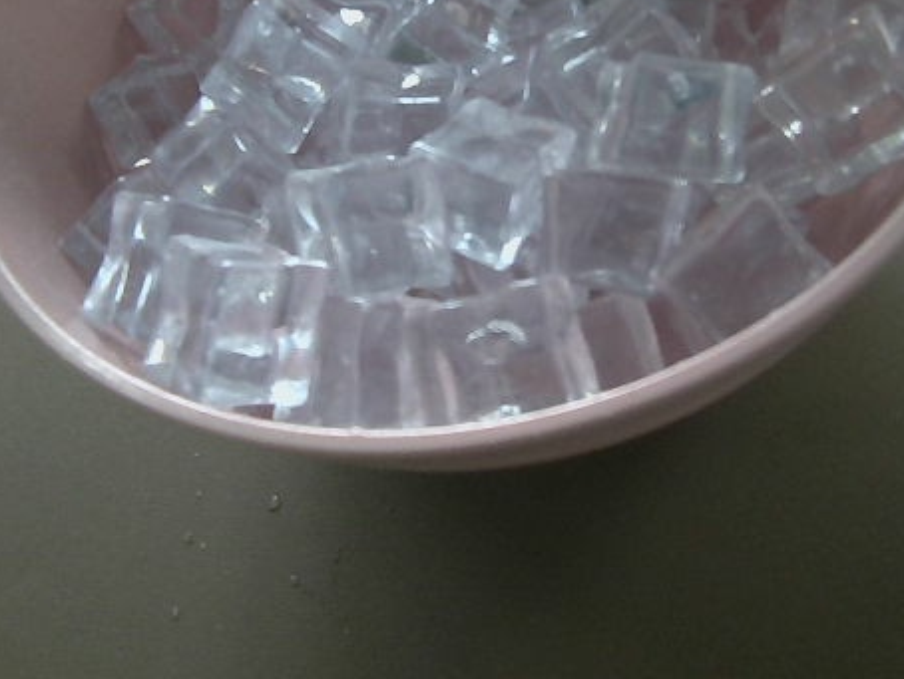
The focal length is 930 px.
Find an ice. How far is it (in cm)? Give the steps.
Position in the image: (678, 112)
Opposite edges: (608, 107), (744, 126)
Size in the image = √((744 - 608)² + (126 - 107)²) = 137 px
Physical size ≈ 2.6 cm
Distance = focal length · physical size / size in the image = 930 · 2.6 / 137 = 17.6 cm
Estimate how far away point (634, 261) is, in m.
0.167
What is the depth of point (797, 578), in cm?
19.6
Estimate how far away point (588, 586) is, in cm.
20.3
